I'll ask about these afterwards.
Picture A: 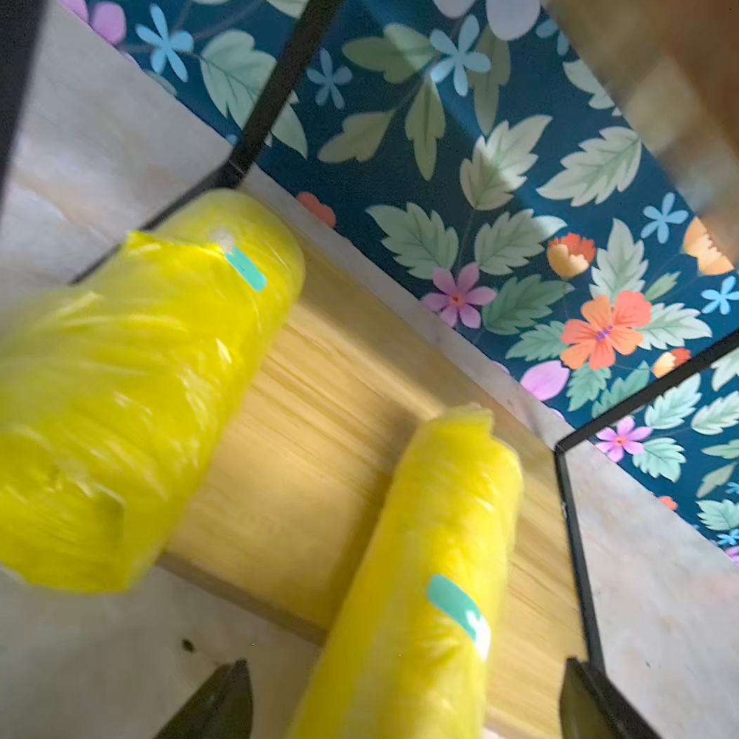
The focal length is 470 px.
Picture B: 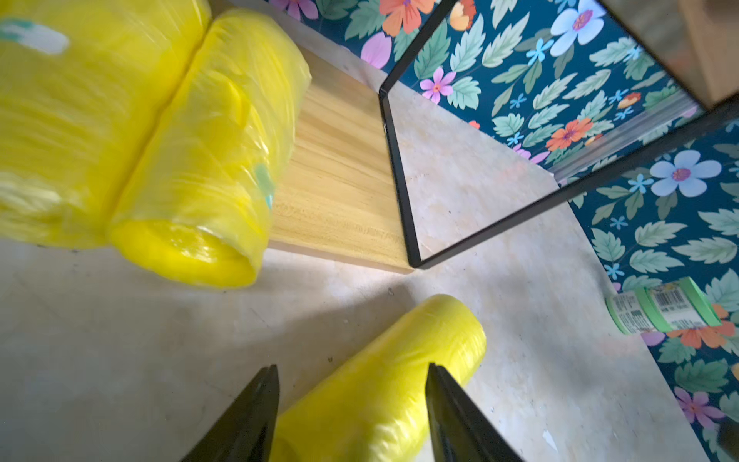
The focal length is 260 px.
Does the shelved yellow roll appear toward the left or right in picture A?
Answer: Left
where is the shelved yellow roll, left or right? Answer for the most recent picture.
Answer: Left
